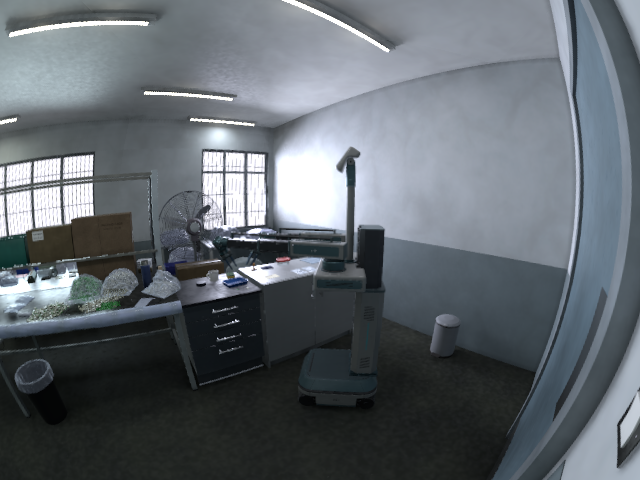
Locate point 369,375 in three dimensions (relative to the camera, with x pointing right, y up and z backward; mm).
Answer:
(342, -935, -1601)

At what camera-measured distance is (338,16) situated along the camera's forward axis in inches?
52.19

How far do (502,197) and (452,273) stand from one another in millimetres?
883

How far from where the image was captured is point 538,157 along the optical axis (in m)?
1.521

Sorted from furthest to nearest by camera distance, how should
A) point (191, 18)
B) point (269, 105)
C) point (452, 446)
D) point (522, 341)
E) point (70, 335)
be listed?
point (269, 105), point (70, 335), point (522, 341), point (191, 18), point (452, 446)

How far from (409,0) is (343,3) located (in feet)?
1.438

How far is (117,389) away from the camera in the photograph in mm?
1412

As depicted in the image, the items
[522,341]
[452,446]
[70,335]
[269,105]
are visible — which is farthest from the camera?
[269,105]

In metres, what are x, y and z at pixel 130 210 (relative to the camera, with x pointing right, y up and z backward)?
(-2.961, 0.461, -3.286)

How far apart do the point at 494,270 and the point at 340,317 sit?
1.548 metres

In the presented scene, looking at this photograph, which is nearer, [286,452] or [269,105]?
[286,452]

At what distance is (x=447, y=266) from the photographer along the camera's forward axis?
92.29 inches

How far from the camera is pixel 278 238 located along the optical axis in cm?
185.3

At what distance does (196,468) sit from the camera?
0.954 meters

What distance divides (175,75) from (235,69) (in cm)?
66.3

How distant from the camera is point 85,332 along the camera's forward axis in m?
2.055

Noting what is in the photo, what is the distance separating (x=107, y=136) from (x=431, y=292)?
194.66 inches

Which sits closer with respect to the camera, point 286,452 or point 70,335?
point 286,452

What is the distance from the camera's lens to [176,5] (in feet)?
3.328

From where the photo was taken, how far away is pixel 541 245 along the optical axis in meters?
1.595

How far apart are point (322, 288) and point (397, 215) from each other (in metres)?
1.726

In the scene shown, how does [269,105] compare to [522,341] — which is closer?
[522,341]

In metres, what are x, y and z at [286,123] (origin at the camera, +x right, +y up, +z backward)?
(-0.601, 2.089, -4.307)
